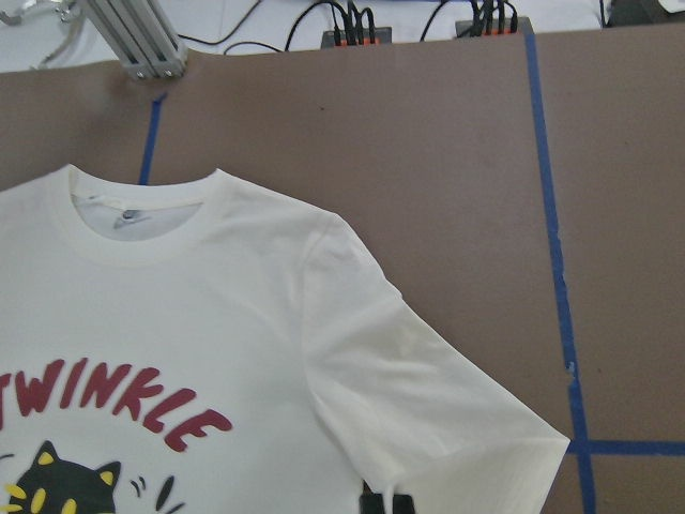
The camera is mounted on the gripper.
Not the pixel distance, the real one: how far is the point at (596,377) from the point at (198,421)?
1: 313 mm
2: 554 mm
1
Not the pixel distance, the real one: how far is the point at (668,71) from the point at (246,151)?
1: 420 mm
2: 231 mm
1
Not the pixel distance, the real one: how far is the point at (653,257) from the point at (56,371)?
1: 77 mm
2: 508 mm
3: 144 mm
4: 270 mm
2
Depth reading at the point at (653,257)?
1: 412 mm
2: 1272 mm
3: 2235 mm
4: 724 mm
1
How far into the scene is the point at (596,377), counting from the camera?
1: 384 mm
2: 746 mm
1
